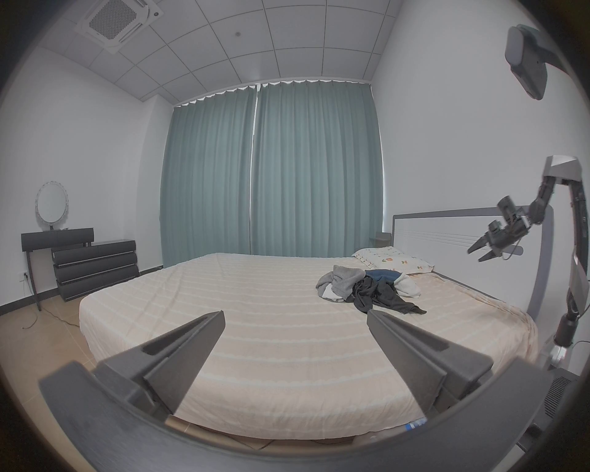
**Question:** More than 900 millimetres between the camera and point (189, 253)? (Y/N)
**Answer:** Y

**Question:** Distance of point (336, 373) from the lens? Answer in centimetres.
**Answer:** Close to 29.9 centimetres.

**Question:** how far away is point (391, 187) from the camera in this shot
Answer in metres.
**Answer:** It's 1.611 metres away.

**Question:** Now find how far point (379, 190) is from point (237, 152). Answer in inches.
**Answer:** Looks like 75.9 inches.

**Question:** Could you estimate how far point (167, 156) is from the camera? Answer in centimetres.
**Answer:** I'd estimate 202.3 centimetres.

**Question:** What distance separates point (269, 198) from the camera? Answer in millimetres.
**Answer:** Depth: 1952 millimetres.

